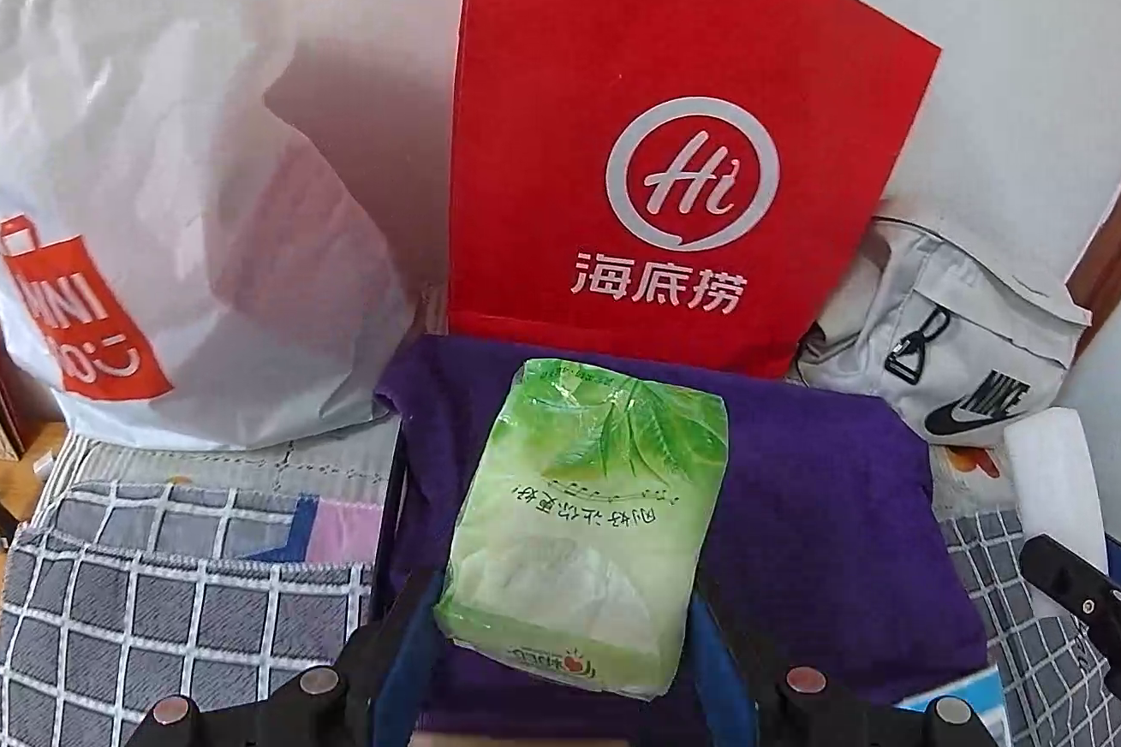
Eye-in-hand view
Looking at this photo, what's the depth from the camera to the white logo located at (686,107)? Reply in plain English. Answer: The z-distance from the camera to the white logo located at (686,107) is 7.5 in.
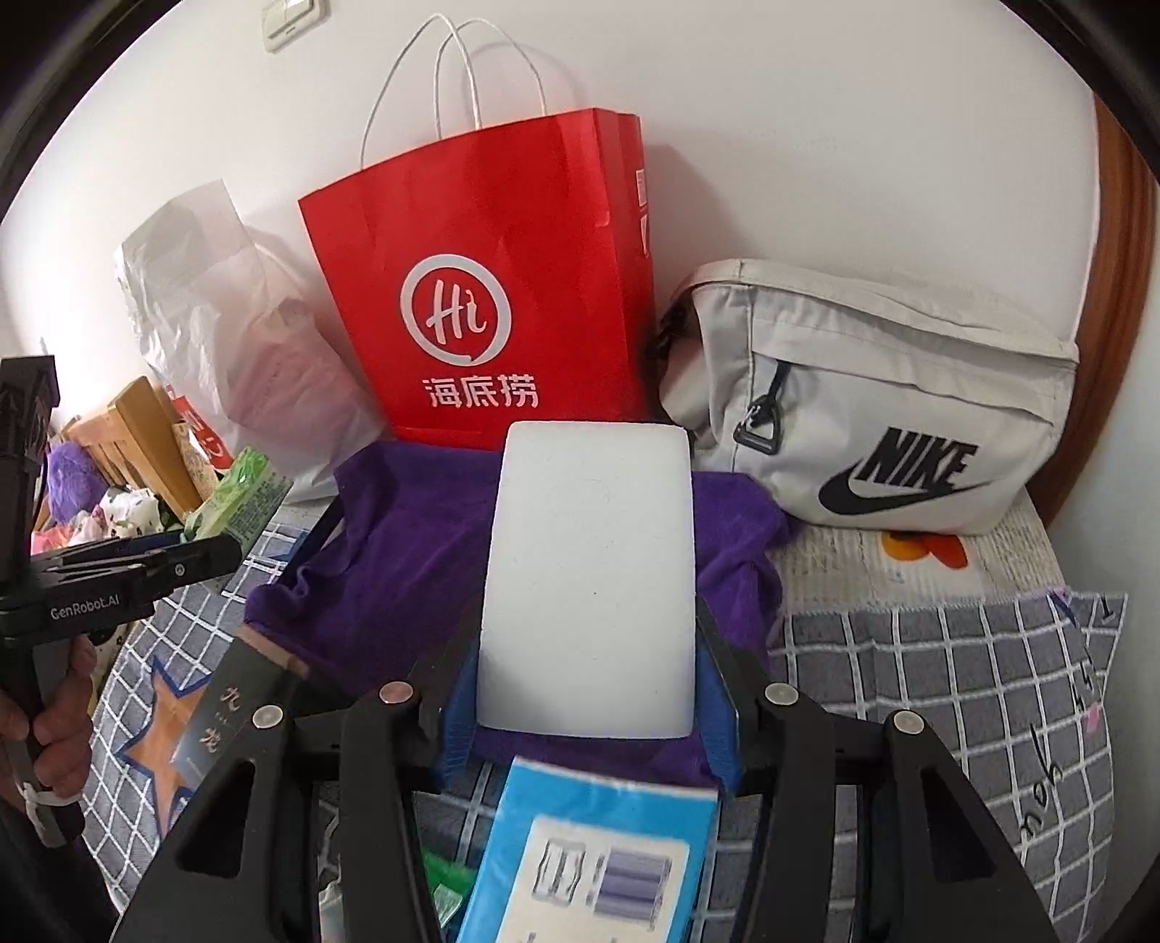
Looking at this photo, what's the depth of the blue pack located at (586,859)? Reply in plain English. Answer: The z-distance from the camera to the blue pack located at (586,859) is 5.2 in.
